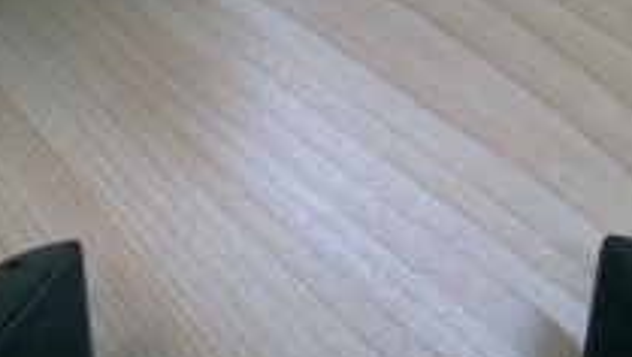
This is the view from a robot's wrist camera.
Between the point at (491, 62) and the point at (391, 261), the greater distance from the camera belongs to the point at (491, 62).
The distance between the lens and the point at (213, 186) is 12 centimeters.
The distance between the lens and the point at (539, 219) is 12 centimeters.
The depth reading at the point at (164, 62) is 13 centimeters.
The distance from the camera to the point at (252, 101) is 13 centimeters.
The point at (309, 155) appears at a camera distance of 12 centimeters.
